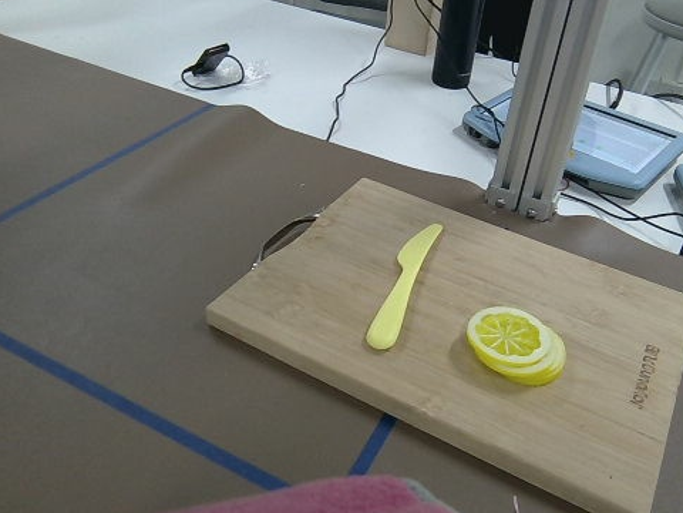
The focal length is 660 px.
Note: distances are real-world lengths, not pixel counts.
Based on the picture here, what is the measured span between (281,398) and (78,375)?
0.14m

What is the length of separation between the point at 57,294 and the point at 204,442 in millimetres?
191

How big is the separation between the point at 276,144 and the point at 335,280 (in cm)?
26.3

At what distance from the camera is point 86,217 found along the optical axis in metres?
0.61

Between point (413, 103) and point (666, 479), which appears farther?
point (413, 103)

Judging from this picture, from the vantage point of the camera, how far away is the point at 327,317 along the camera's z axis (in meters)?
0.50

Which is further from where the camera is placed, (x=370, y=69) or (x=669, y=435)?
(x=370, y=69)

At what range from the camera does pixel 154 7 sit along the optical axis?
55.87 inches

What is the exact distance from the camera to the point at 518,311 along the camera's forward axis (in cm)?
48.4

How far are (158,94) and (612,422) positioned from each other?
25.60 inches

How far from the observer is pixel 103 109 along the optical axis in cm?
78.8

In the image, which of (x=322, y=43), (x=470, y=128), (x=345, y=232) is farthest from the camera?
(x=322, y=43)

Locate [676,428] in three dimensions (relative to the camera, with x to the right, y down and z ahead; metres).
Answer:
(0.233, 0.120, 0.446)

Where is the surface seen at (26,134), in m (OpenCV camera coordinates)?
(-0.336, -0.130, 0.726)

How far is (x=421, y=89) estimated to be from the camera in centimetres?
116.0

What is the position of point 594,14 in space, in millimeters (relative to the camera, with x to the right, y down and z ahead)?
(206, -197, 521)

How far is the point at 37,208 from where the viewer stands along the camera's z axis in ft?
2.03

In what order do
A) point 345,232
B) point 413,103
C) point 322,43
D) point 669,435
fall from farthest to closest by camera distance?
point 322,43 > point 413,103 > point 345,232 > point 669,435

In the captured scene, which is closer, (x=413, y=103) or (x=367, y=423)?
(x=367, y=423)

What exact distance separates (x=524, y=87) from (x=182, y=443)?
1.336ft

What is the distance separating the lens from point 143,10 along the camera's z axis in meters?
1.40

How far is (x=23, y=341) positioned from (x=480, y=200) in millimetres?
425

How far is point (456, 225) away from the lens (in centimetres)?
60.3
